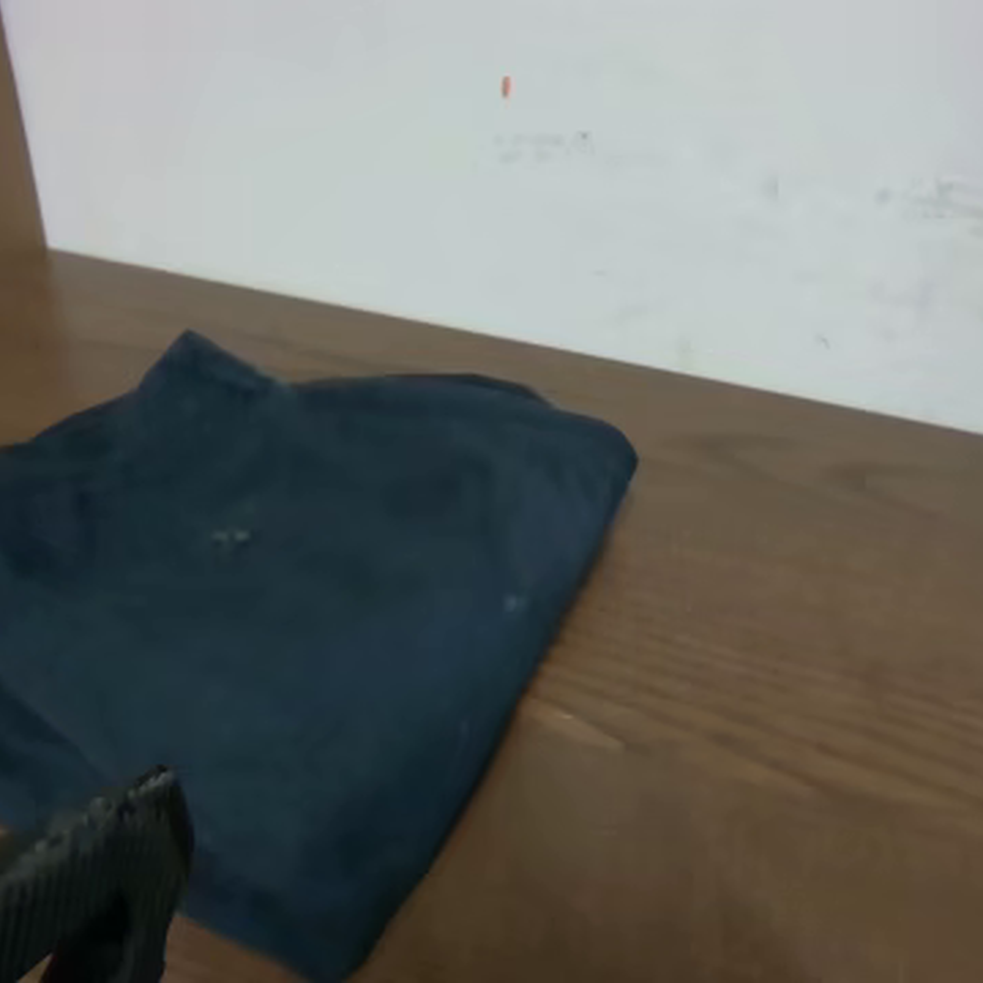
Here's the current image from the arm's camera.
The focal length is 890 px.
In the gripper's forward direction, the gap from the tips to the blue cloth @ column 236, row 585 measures 19cm.
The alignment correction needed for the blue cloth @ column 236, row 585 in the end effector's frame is 13cm to the left and 9cm down.
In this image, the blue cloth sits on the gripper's left.
